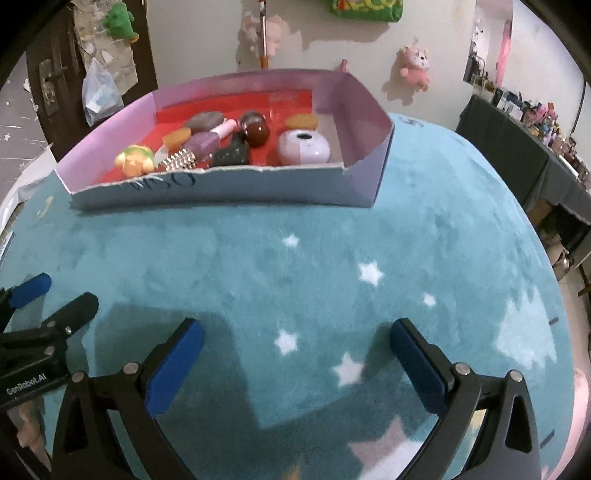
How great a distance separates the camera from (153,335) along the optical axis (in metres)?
0.106

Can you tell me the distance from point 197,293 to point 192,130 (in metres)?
0.224

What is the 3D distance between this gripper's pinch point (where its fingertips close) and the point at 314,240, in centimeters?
5.0

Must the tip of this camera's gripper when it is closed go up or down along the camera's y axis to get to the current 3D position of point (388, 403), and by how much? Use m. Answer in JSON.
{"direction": "down", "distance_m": 0.035}

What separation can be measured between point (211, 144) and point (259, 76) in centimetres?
15.0

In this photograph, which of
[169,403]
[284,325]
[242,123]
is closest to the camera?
[169,403]

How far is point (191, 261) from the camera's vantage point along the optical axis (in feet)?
0.444

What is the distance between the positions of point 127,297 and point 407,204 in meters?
0.221

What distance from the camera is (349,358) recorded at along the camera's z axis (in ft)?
0.335

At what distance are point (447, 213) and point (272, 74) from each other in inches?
11.18

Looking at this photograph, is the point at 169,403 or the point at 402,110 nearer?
the point at 169,403

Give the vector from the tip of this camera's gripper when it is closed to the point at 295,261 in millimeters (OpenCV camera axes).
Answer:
(-1, -33, 6)

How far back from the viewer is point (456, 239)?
14.6 centimetres

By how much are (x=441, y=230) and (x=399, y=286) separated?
7.0 cm

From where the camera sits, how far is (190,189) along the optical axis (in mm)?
146

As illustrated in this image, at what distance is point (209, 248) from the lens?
0.142 m

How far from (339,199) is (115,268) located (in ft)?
0.578

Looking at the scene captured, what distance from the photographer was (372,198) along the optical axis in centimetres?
15.4

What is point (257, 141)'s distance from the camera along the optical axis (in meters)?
0.203

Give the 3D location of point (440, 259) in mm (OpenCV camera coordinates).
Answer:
(100, 2, 135)

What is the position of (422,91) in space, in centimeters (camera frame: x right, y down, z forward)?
(68.7, -89.8, 84.7)

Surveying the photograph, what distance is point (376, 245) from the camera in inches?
5.60

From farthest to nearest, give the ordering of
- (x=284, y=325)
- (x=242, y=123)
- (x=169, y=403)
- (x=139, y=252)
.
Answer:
(x=242, y=123) → (x=139, y=252) → (x=284, y=325) → (x=169, y=403)

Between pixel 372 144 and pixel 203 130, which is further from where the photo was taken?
pixel 203 130

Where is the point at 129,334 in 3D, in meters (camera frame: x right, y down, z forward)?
(-0.101, 0.048, 0.105)

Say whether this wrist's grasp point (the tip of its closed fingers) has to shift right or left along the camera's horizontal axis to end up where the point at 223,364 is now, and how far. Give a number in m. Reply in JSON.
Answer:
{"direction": "left", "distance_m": 0.037}
